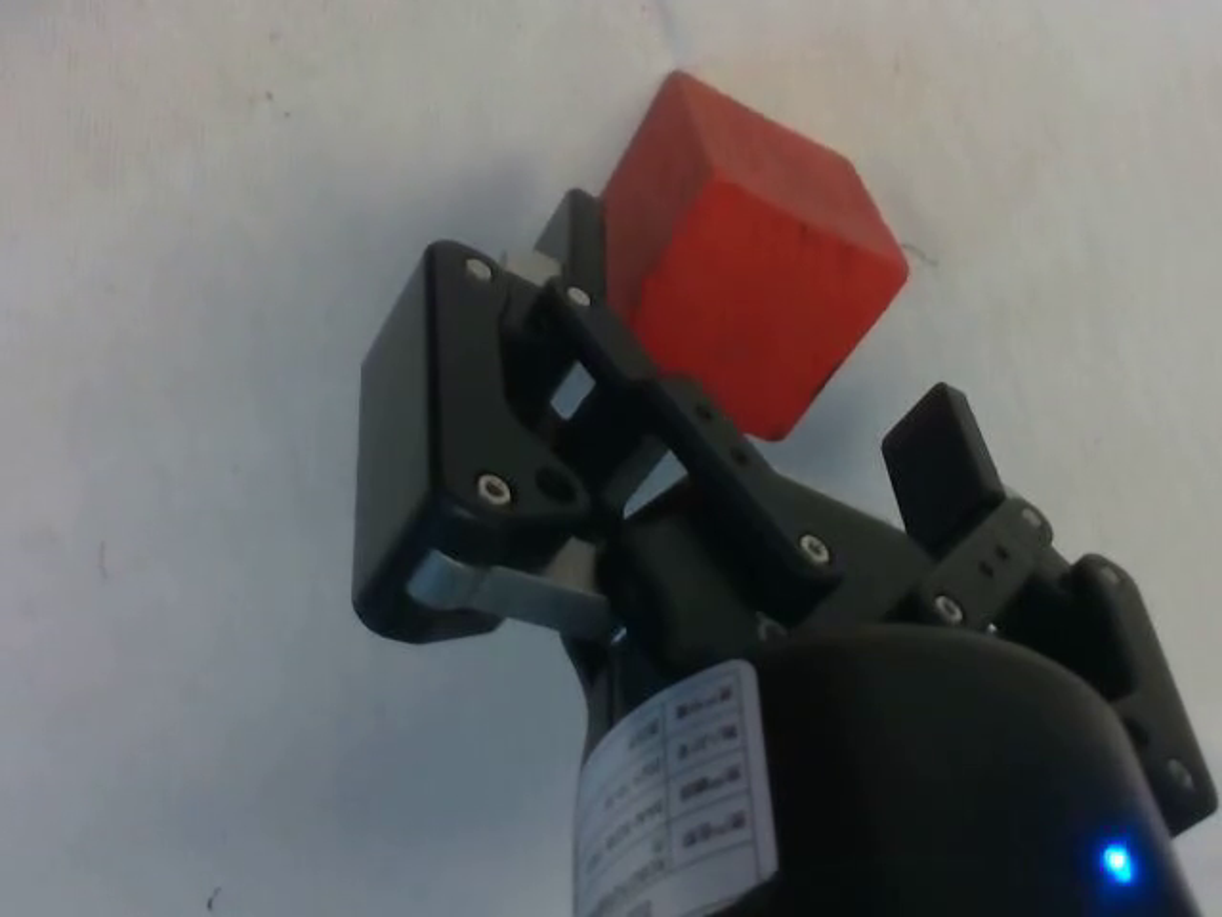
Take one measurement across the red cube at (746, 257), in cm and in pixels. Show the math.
Physical size ≈ 6.6 cm
Edges: (620, 161), (856, 341)
Size in pixels = √((856 - 620)² + (341 - 161)²) = 297 px
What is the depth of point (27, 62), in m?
0.233
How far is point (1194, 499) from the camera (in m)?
0.357
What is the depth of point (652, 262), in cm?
22.4
